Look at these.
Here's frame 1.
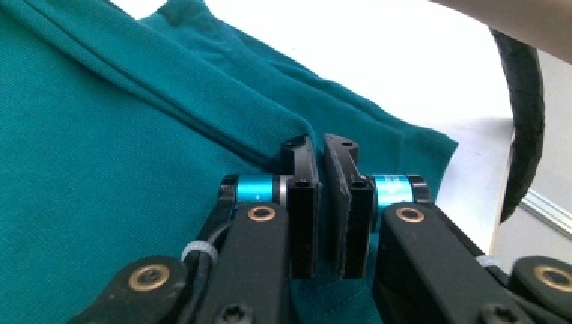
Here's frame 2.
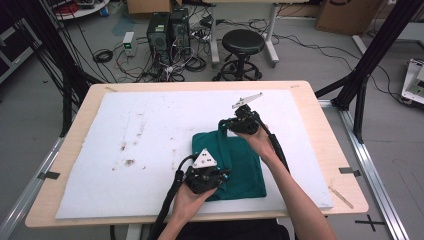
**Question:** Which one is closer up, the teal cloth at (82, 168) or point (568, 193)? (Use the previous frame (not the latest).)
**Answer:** the teal cloth at (82, 168)

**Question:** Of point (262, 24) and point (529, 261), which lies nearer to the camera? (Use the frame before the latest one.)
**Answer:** point (529, 261)

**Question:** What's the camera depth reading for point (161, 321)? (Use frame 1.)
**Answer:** approximately 5.0 centimeters

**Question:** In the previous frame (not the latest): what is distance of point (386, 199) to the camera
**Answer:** approximately 9.2 centimeters

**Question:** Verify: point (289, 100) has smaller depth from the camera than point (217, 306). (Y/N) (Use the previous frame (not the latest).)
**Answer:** N

